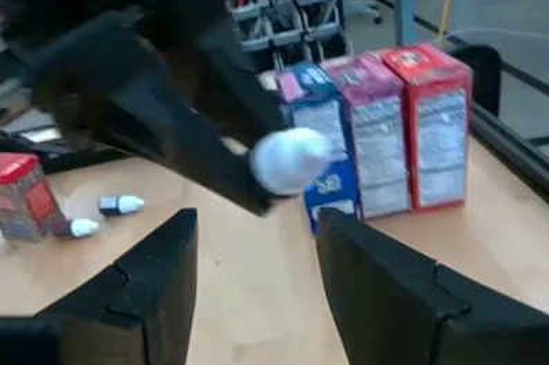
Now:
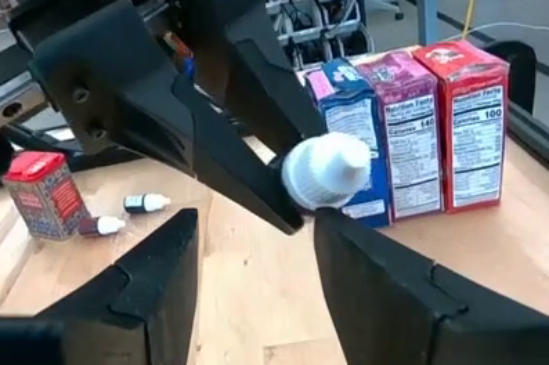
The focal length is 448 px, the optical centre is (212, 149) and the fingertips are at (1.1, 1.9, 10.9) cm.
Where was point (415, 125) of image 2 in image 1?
[382, 126]
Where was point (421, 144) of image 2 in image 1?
[387, 145]
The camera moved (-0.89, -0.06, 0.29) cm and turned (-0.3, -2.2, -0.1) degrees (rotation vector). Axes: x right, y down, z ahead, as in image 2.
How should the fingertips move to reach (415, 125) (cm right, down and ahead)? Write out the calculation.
In image 1: (382, 126)
Lens distortion: small, but there's too little parallax to triangulate reliably
Depth ~ 32.1 cm
Right of the camera ~ 14.7 cm
Down from the camera ~ -1.8 cm
From the fingertips = (right, down, depth) - fingertips = (14.7, -1.8, 32.1) - (1.1, 1.9, 10.9) = (13.6, -3.7, 21.2) cm
Between the fingers? no
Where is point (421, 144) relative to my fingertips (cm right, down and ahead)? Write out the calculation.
In image 1: (387, 145)
Lens distortion: small
Without the rotation = (387, 145) rotated by (0.3, 2.2, 0.1) degrees = (407, 143)
Disparity in x = 407 - 421 = -14 px
Pixels from centre = 407 - 212 = 195 px
Depth = (focal length * move right - pixels from centre * move ahead) / disparity = (448 * (-0.89) - 195 * 0.29) / (-14) = (-398.72 - 56.55) / (-14) = -455.27 / (-14) = 32.5 cm
Right of the camera = (x - centre x) * depth / focal length = (421 - 212) * 32.5 / 448 = 15.2 cm
Down from the camera = (y - centre y) * depth / focal length = (144 - 149) * 32.5 / 448 = -0.4 cm
From the fingertips = (right, down, depth) - fingertips = (15.2, -0.4, 32.5) - (1.1, 1.9, 10.9) = (14.1, -2.3, 21.6) cm
Between the fingers? no
